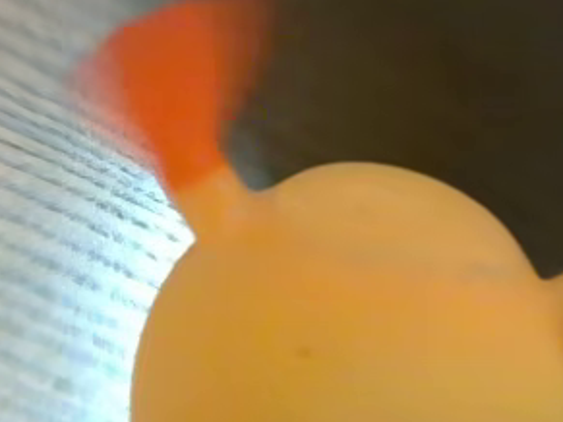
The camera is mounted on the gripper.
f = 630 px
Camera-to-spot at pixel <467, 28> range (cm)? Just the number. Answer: 9.2
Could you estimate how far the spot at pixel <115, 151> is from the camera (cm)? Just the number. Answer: 10.5
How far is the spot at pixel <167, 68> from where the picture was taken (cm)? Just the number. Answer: 9.9
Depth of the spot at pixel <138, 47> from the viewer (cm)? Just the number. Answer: 9.8
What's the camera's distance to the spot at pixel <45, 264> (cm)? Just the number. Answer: 11.4
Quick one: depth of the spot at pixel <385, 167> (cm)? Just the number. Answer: 10.0
